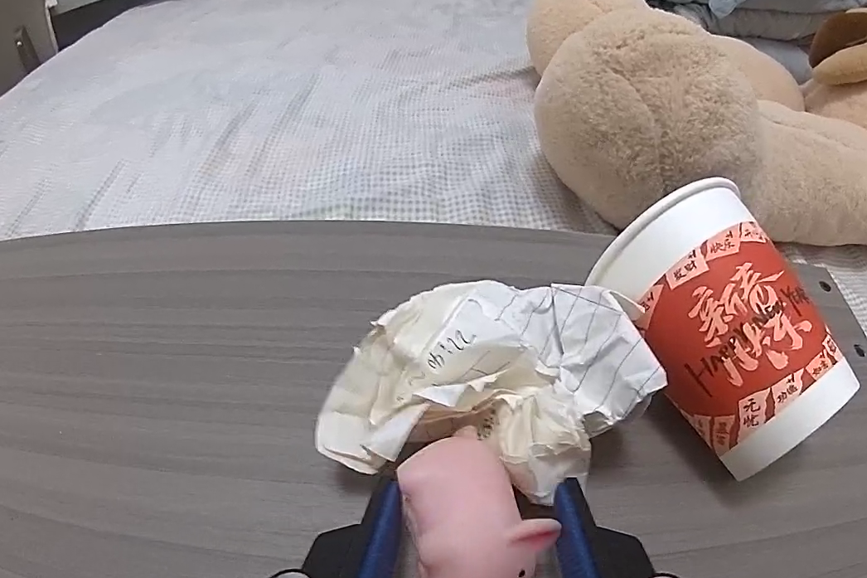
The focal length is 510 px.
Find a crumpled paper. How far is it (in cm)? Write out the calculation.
Pixel: (486, 381)
Opposite edges: (349, 357), (636, 406)
Span in pixels = √((636 − 349)² + (406 − 357)²) = 291 px
Actual span ≈ 7.7 cm
Distance = focal length × actual span / span in pixels = 510 × 7.7 / 291 = 13.5 cm
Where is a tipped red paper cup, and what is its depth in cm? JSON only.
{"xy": [735, 339], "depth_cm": 12.9}
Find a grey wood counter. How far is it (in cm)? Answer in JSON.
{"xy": [64, 405], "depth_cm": 14.3}
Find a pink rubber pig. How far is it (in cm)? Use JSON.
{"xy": [478, 546], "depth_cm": 10.7}
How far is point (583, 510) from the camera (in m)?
0.106
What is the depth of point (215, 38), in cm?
65.9
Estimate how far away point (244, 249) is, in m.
0.200
